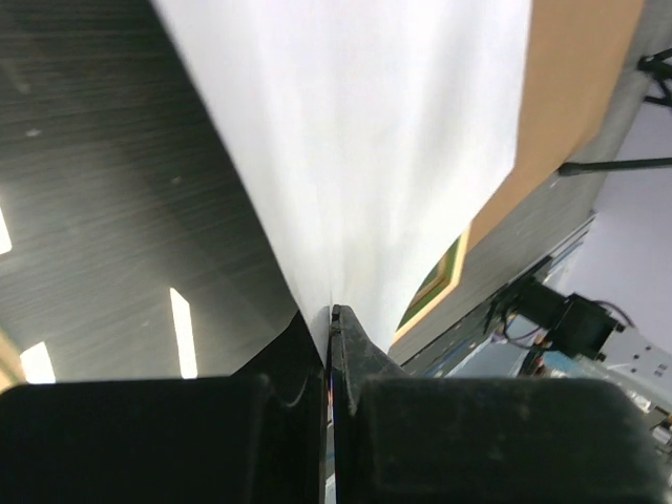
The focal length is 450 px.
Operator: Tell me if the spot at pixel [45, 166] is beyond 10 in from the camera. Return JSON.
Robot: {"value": false}
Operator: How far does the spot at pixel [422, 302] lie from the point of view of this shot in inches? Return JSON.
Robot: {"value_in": 16.4}
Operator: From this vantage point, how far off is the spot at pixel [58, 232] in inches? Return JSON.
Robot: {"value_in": 6.6}
